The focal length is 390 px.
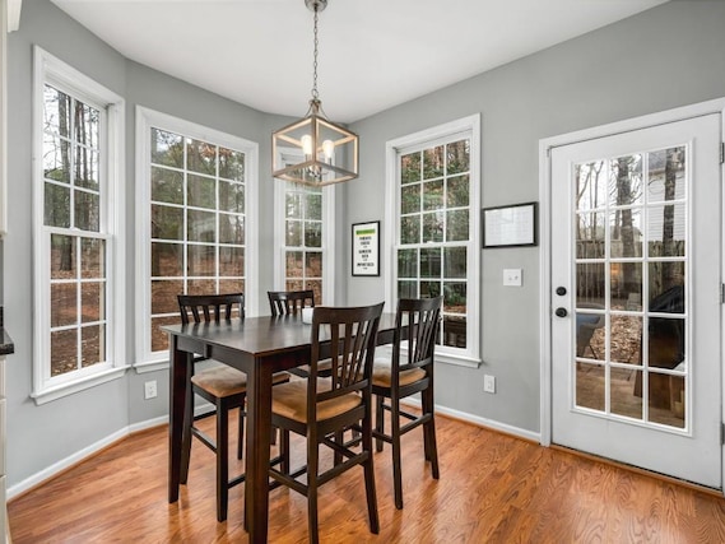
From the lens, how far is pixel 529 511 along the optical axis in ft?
6.47

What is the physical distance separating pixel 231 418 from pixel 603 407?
2728mm

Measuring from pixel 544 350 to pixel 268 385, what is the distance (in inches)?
78.8

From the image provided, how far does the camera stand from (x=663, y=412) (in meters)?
2.31

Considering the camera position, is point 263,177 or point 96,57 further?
point 263,177

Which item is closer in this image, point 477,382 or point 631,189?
point 631,189

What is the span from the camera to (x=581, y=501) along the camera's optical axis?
6.77ft

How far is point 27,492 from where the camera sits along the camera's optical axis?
2063mm

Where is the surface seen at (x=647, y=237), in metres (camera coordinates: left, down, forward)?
(-1.71, -0.21, 2.36)

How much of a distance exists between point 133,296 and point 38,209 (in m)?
0.87

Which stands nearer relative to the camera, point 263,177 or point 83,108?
point 83,108

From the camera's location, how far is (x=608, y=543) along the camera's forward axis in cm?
176

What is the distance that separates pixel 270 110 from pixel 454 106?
5.57 feet

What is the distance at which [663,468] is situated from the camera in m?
2.30

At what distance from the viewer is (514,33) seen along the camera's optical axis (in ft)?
8.38

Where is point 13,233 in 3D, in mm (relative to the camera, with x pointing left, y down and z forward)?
(1848, -203, 2021)

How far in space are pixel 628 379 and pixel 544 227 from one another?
3.55 ft

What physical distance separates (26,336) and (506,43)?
11.4ft

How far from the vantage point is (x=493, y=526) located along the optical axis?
73.0 inches

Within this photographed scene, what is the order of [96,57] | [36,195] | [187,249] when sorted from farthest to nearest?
1. [187,249]
2. [96,57]
3. [36,195]

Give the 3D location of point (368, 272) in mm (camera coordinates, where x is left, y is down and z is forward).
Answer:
(-62, -1, 3865)

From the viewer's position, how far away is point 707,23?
2160 mm

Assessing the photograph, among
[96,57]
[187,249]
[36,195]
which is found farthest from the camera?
[187,249]
